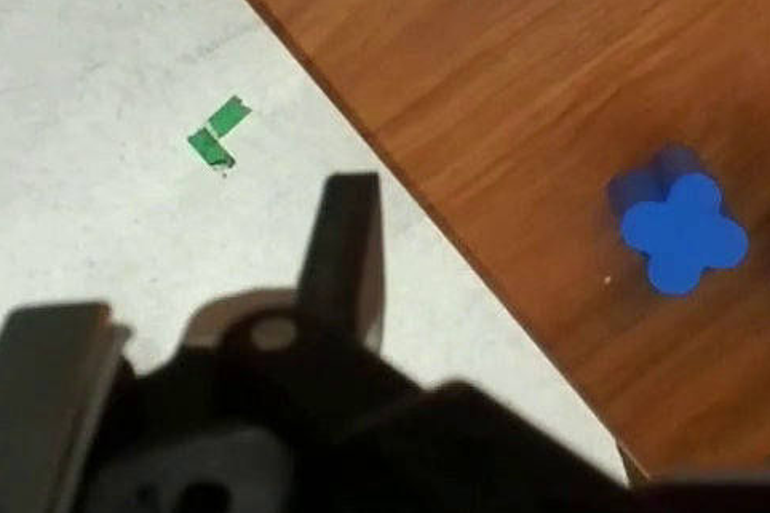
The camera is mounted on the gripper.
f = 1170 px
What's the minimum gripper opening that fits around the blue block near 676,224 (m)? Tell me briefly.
Around 0.035 meters across.
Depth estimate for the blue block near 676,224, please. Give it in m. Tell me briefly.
Depth: 0.391 meters.
